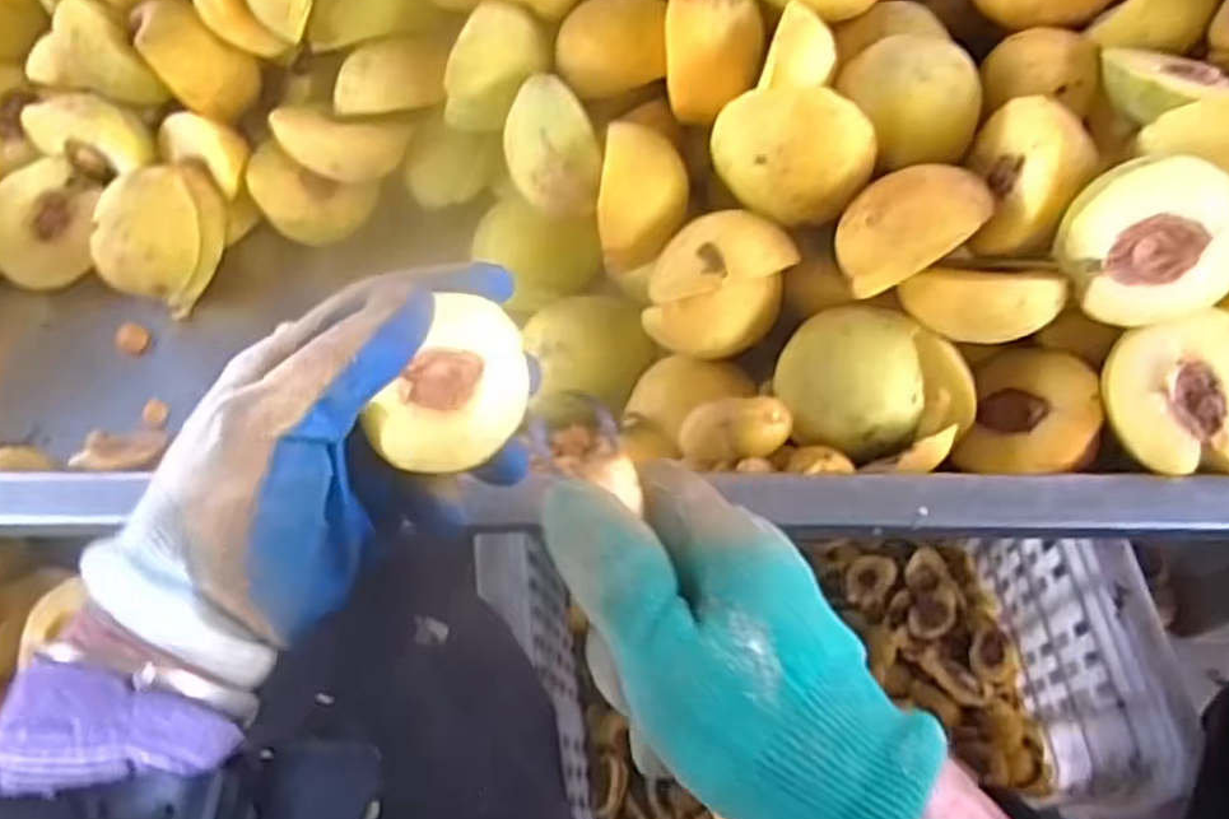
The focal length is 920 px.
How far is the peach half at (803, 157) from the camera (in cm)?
38.3
